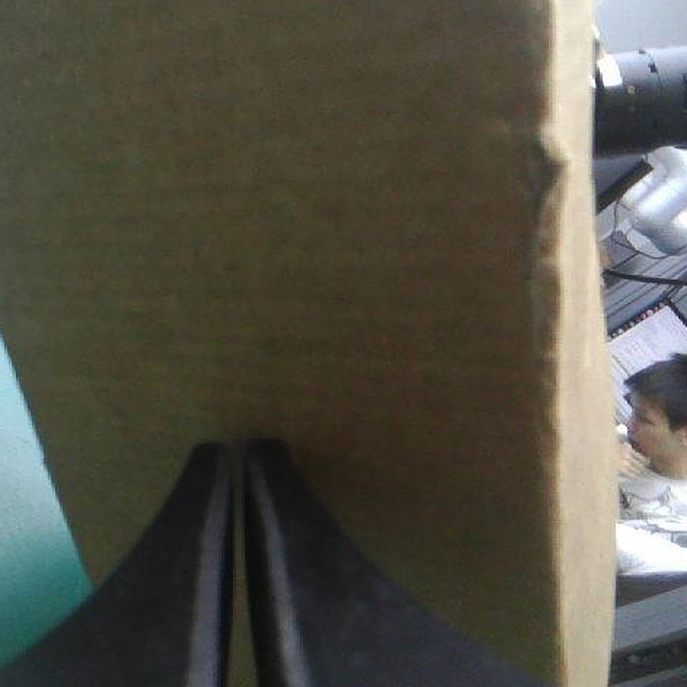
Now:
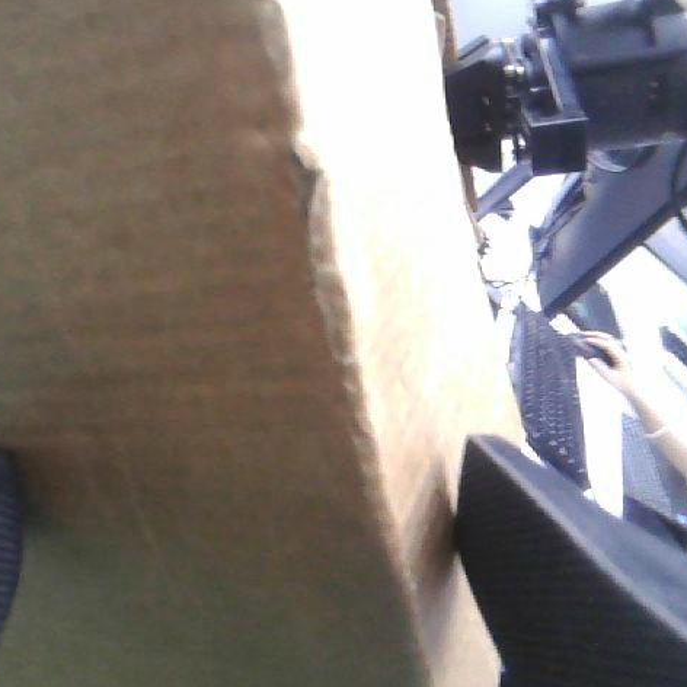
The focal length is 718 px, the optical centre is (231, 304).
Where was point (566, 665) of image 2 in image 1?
on the gripper
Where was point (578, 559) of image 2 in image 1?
on the gripper
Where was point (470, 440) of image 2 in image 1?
moved
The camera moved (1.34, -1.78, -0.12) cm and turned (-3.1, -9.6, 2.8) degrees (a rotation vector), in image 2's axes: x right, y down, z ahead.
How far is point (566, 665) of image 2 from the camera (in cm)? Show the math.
In image 1: it moves with the camera, so can't triangulate
Depth: about 8.6 cm
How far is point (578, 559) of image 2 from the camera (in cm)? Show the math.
In image 1: it moves with the camera, so can't triangulate
Depth: about 8.3 cm
